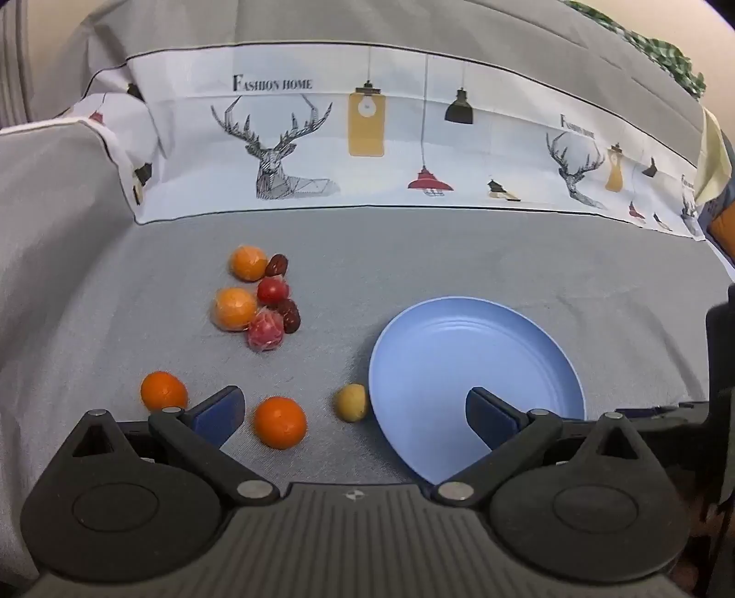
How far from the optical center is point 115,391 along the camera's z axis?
236 millimetres

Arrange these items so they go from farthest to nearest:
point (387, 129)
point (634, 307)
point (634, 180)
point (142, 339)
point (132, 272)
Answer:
point (634, 180) > point (387, 129) > point (634, 307) > point (132, 272) > point (142, 339)

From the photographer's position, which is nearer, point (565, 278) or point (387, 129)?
point (565, 278)

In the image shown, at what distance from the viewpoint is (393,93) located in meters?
0.484

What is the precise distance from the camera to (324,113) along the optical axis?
0.485 meters

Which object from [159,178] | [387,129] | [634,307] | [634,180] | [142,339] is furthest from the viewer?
[634,180]

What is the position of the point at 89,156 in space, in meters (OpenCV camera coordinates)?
(-0.302, -0.169, 0.266)

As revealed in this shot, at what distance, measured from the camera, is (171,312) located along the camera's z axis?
0.305 metres

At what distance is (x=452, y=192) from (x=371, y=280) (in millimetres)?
270

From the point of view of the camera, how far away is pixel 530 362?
0.991 feet

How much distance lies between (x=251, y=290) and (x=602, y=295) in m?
0.459

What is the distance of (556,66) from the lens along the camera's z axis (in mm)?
467

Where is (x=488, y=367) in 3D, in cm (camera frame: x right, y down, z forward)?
(11.9, 5.5, 29.7)

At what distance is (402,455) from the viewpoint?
224 mm

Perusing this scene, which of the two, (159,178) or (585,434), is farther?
(159,178)

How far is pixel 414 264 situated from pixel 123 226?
0.375 meters

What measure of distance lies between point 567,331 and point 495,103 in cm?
43.2

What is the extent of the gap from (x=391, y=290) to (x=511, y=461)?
0.296 m

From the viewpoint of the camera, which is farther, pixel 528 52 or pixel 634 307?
pixel 528 52

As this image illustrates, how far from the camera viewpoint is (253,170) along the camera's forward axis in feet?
1.589

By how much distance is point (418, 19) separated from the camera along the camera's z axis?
41.1 centimetres

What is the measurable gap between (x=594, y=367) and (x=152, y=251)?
53.2 cm

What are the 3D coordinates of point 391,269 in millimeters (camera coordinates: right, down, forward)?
(37, -42, 383)
